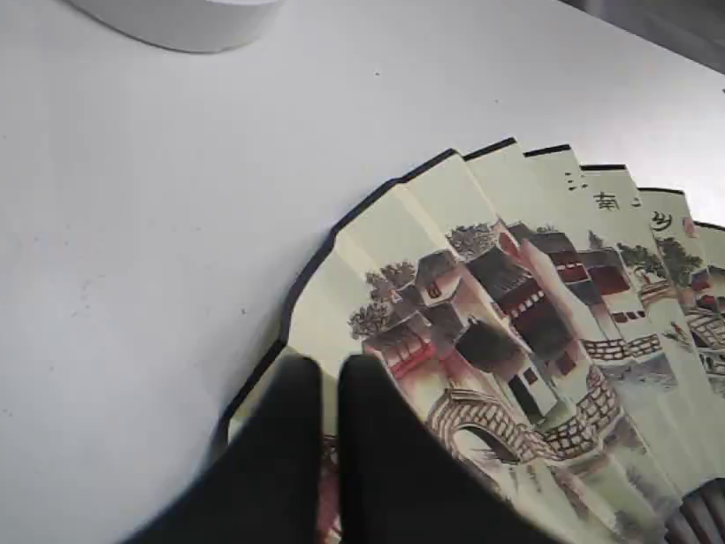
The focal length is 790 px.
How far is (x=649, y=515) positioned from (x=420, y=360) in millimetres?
140

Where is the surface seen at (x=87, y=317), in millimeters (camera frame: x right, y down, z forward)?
(-91, 15, 262)

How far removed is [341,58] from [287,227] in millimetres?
127

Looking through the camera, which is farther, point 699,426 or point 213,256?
point 699,426

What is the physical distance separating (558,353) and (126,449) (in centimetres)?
22.8

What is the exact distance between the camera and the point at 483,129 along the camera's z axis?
469 mm

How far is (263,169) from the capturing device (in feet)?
1.13

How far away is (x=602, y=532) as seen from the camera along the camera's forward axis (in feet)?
1.17

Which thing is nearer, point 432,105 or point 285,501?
point 285,501

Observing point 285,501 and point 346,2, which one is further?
point 346,2

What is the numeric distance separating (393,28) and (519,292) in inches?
6.87

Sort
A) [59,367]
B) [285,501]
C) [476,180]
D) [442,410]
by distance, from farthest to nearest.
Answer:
[476,180] → [442,410] → [59,367] → [285,501]

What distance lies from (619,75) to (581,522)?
1.304 ft

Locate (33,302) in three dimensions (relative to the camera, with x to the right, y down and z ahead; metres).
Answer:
(-0.106, 0.010, 0.254)

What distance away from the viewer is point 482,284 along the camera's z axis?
392mm

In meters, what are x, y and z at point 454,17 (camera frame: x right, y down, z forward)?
(0.060, -0.166, 0.515)

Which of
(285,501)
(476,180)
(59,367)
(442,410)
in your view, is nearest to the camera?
(285,501)

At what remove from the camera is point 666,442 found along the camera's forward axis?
16.63 inches

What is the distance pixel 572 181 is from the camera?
19.49 inches

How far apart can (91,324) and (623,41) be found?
552mm

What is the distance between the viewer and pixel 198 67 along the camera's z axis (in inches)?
13.79

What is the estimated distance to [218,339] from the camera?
290 mm

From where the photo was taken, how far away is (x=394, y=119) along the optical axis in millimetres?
421
